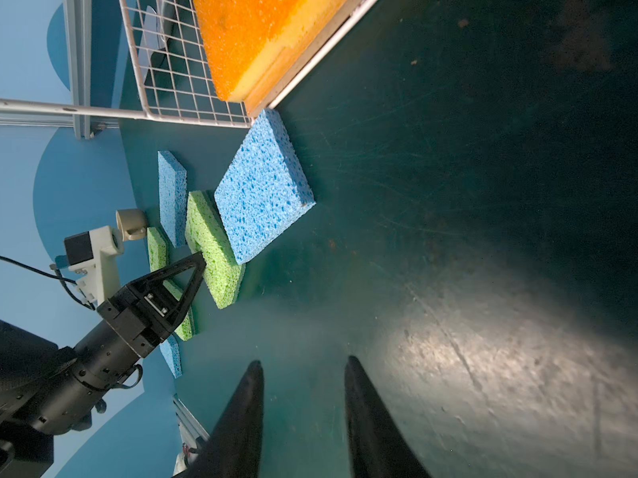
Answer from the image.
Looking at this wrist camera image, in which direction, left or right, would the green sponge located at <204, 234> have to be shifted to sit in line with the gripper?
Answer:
right
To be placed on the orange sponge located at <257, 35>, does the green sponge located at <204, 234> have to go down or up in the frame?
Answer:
up
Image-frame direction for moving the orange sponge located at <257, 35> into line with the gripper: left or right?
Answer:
right
